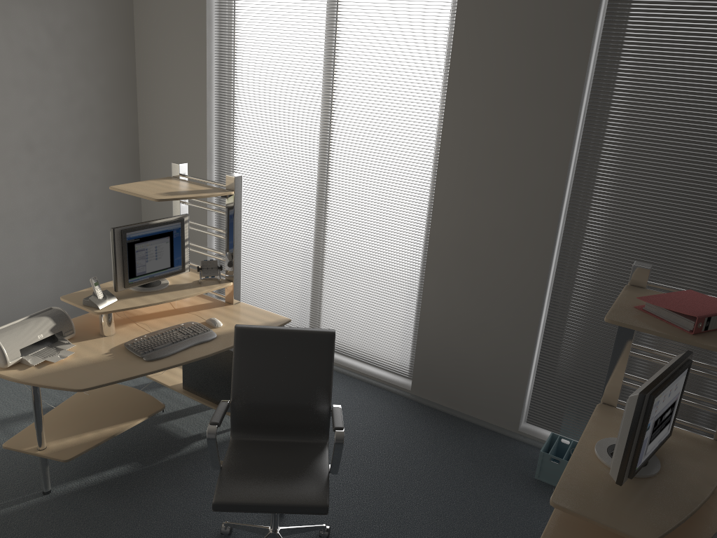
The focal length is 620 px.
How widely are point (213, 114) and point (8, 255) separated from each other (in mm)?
1860

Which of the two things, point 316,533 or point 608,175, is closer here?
point 316,533

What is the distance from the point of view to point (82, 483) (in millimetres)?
3385

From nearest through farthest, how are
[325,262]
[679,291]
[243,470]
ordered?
[679,291] < [243,470] < [325,262]

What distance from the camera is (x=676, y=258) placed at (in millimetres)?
3404

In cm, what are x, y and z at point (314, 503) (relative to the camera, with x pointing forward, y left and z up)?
(260, 18, -98)

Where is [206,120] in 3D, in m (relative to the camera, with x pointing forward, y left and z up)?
(4.88, 1.20, 1.17)

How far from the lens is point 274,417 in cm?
300

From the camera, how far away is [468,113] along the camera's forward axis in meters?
3.75

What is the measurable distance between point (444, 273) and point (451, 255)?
141 mm

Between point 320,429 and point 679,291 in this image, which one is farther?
point 320,429

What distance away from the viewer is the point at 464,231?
396 cm

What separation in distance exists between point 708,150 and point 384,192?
1946mm

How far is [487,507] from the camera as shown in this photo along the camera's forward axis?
345 centimetres

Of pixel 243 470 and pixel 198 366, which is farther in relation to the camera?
pixel 198 366

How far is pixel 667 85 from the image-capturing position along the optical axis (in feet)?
10.6

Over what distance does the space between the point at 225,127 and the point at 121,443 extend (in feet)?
8.31

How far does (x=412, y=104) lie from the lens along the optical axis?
4007 millimetres

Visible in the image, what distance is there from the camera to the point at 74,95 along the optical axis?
474 cm

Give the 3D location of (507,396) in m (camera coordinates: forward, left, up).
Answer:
(4.08, -0.98, -0.83)

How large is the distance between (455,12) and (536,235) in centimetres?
145

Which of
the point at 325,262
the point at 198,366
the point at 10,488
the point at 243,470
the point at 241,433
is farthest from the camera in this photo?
the point at 325,262

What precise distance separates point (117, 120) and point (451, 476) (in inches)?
150
